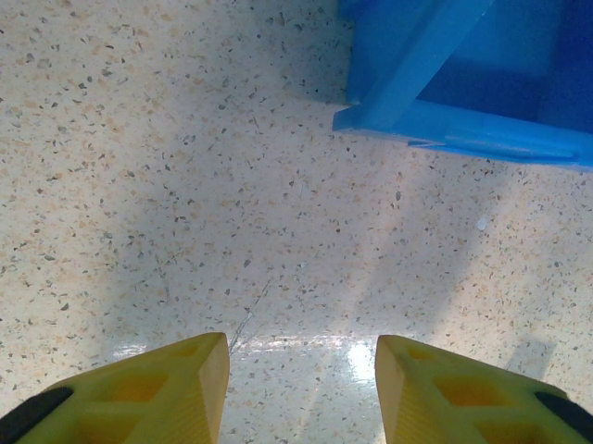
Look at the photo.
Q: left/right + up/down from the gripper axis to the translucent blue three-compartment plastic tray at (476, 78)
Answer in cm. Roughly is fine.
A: Right by 10cm / up by 5cm
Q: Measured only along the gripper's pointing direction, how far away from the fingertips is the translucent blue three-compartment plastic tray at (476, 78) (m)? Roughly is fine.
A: 0.16m
